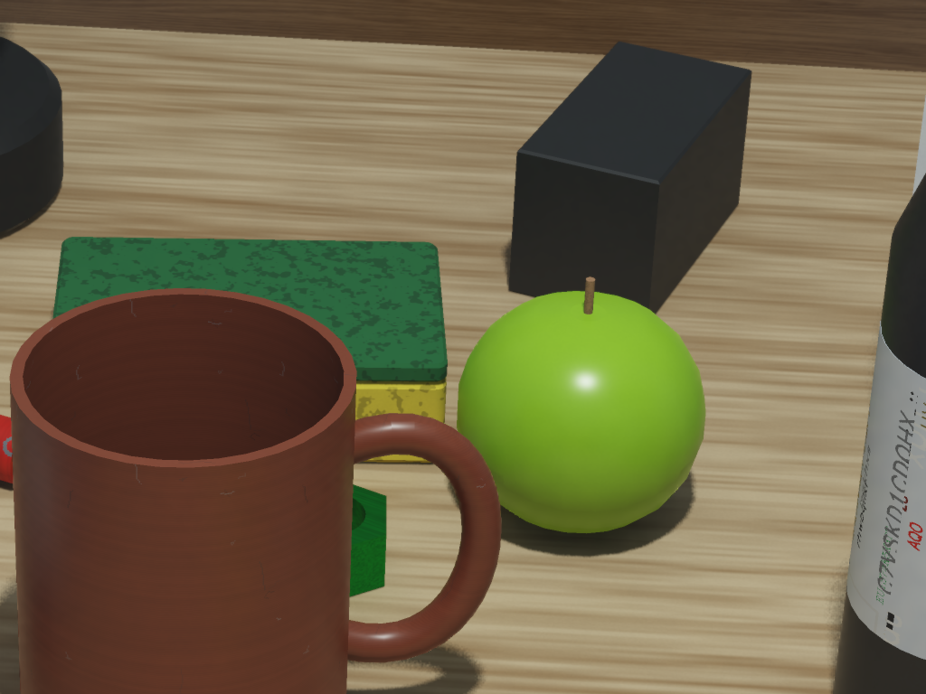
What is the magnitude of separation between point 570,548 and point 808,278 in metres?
0.176

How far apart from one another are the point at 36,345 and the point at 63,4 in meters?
2.032

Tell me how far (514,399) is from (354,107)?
0.275 m

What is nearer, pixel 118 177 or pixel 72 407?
pixel 72 407

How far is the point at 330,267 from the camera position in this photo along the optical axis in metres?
0.928

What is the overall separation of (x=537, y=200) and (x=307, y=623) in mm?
256

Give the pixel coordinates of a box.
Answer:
(629,176)

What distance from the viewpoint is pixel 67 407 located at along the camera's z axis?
771 mm

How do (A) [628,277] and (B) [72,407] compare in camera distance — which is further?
(A) [628,277]

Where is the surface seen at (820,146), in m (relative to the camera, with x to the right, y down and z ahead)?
(0.122, -0.068, 1.085)

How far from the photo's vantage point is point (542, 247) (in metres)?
0.976

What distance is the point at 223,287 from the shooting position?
91.6 cm

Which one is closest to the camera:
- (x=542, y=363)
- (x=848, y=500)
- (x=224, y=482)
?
(x=224, y=482)

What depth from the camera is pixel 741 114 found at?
1.021 meters

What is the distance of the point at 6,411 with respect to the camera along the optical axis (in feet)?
3.005

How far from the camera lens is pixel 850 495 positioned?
897mm

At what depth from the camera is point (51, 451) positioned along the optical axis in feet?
2.351

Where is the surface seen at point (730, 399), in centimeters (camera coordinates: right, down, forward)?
(7.9, 1.6, 93.9)
